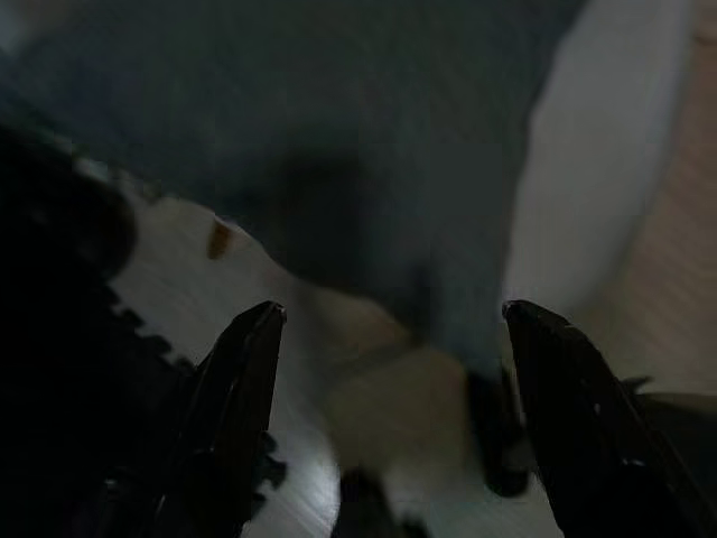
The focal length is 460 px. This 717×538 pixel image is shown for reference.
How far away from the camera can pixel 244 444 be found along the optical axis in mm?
80

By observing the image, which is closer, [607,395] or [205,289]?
[607,395]

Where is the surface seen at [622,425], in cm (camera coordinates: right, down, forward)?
(4.0, 2.4, 7.0)

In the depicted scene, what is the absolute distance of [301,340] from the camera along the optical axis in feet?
2.31

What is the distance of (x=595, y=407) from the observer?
2.87 inches

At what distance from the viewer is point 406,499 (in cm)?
65.5

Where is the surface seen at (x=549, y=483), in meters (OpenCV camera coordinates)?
(0.035, 0.040, 0.086)

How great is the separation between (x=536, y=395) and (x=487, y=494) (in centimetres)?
65.0

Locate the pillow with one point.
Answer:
(370, 135)

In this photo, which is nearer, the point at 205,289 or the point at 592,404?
the point at 592,404

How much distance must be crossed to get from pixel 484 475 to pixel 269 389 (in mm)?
654

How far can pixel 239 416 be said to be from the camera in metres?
0.08

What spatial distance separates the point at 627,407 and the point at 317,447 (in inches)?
26.20

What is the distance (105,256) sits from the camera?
2.624 ft

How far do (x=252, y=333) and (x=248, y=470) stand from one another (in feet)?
0.08

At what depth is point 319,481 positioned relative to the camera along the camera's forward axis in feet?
2.21

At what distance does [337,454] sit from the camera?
677 millimetres
